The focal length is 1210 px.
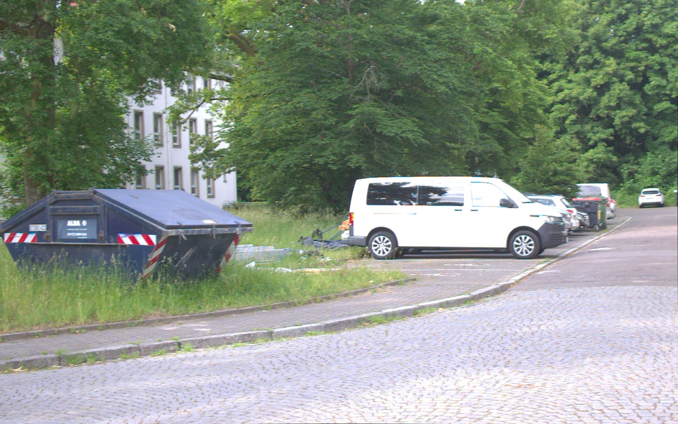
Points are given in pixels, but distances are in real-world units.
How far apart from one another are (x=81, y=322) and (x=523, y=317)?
5.36 meters

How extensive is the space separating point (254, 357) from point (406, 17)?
40.4 metres

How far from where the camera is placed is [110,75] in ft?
123

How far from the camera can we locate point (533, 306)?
53.7ft

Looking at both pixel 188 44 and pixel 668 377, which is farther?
pixel 188 44

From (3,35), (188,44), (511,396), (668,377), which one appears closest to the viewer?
(511,396)

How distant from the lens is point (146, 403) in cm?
913

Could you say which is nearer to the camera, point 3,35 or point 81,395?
point 81,395

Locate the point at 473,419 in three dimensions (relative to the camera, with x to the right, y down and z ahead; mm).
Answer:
(907, 1390, 8006)

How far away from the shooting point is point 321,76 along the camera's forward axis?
4610cm

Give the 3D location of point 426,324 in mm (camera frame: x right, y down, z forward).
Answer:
(1112, 1431, 14995)

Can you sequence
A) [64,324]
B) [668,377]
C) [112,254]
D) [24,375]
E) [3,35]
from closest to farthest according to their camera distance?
[668,377]
[24,375]
[64,324]
[112,254]
[3,35]

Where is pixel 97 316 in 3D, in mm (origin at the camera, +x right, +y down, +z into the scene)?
(-2957, 1332, 14973)

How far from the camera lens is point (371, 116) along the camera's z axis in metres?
43.3

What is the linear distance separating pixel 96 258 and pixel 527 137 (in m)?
64.6

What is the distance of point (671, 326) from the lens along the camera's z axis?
43.5 feet

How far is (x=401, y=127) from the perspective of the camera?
42.9 metres

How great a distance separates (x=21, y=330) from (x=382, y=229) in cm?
1577

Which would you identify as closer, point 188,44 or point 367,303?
point 367,303

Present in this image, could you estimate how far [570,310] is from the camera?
607 inches

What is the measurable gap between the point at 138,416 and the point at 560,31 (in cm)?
4987

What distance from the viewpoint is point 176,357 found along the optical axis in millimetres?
12725

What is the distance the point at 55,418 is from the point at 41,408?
1.26ft
